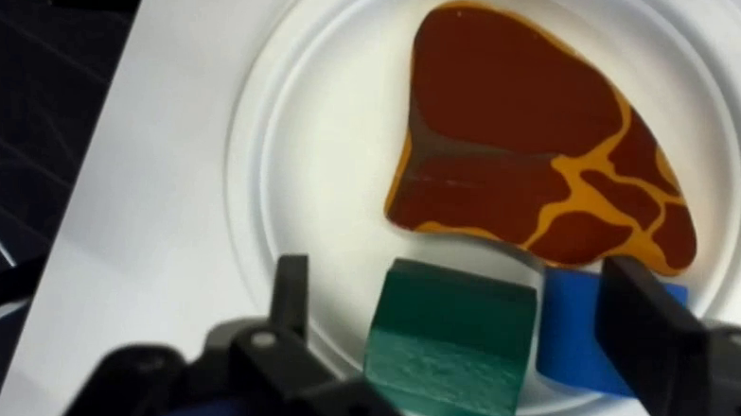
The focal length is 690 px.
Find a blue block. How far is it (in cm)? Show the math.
Pixel: (570, 333)
Edge pixels: (583, 388), (595, 274)
Size in pixels = √((595 − 583)² + (388 − 274)²) = 115 px
Actual size ≈ 3.0 cm
Depth = focal length × actual size ÷ size in pixels = 690 × 3.0 ÷ 115 = 18.0 cm
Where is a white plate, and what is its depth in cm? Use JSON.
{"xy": [328, 107], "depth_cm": 20.2}
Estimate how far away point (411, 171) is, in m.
0.192
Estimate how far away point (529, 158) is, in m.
0.182
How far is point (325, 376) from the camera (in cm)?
10.7
